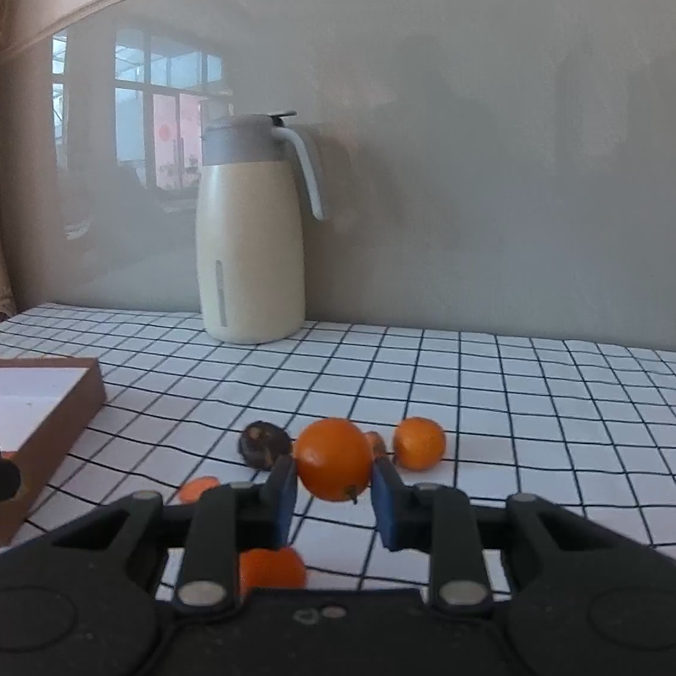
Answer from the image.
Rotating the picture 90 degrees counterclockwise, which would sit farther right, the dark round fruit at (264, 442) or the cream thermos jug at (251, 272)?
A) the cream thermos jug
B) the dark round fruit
B)
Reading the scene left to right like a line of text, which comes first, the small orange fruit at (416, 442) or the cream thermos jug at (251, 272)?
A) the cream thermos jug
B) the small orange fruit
A)
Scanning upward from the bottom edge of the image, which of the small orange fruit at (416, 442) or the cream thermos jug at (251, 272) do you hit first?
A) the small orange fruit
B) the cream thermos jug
A)
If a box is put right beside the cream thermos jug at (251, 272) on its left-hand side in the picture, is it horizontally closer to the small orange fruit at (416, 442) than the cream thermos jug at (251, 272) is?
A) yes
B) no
B)
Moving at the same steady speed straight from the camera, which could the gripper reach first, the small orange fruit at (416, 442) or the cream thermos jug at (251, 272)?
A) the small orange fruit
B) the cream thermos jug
A)
